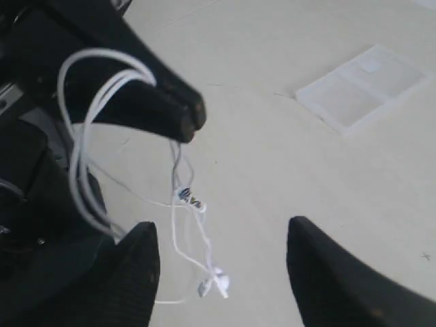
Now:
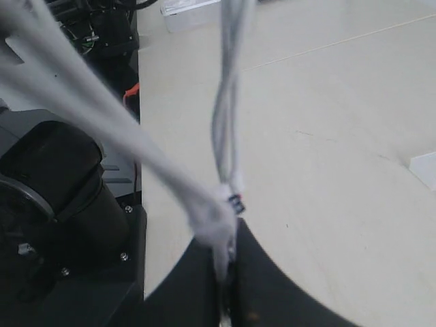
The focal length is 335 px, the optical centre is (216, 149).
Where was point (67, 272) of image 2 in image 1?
[42, 241]
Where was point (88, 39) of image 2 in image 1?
out of view
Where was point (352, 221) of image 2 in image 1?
[261, 148]
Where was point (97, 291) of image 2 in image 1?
[75, 248]
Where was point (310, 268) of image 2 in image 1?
[237, 188]
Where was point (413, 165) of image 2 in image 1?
[299, 97]
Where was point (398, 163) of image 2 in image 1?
[289, 97]
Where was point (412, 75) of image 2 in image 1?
[293, 21]
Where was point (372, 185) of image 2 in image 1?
[273, 118]
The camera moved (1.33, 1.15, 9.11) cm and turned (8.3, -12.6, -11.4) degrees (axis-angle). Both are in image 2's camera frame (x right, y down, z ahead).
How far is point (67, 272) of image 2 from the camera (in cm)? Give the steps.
In image 1: (42, 241)
Lens distortion: small
Corrected for the turn = (42, 241) rotated by (-8.3, 12.6, 11.4) degrees = (104, 256)
Disparity in x = 104 - 67 = 37 px
Pixels from centre = 104 - 216 = -112 px
Depth = (focal length × move right - pixels from centre × move ahead) / disparity = (335 × 1.33 - (-112) × 9.11) / 37 = (445.55 - (-1020.32)) / 37 = 1465.87 / 37 = 39.6 cm
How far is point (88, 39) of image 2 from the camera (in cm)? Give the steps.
In image 1: out of view, so can't triangulate
Depth ≈ 101.6 cm
